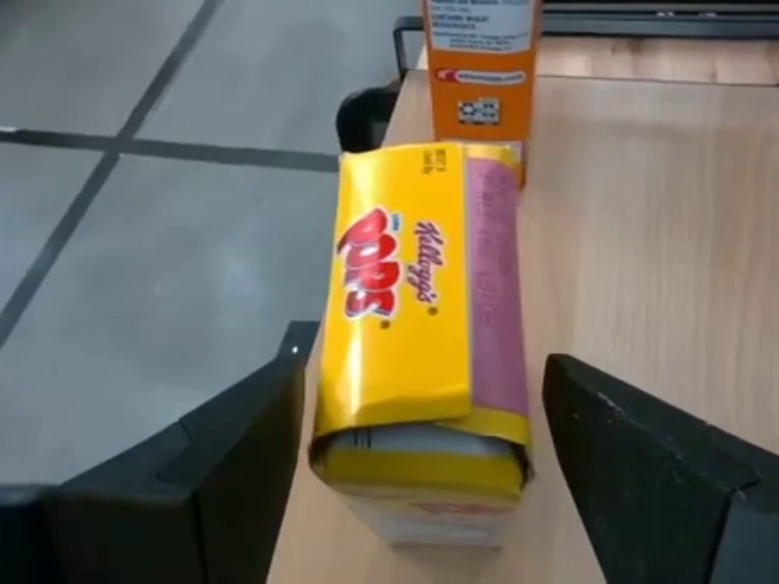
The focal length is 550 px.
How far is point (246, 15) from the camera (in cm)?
222.7
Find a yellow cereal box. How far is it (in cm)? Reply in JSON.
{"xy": [421, 413], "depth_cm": 8.7}
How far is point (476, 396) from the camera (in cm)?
8.8
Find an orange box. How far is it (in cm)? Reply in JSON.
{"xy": [482, 10], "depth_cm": 18.9}
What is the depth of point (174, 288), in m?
1.541
